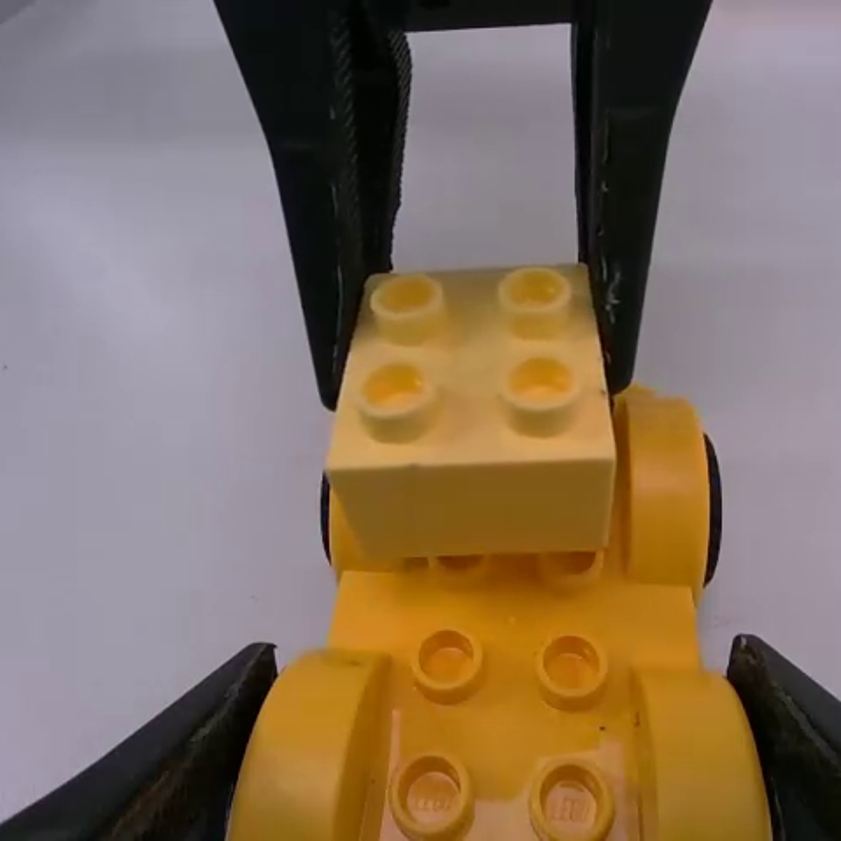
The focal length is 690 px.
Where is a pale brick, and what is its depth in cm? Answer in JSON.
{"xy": [472, 500], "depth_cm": 8.6}
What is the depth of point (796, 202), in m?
0.208
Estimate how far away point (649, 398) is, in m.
0.113
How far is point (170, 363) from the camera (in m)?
0.166
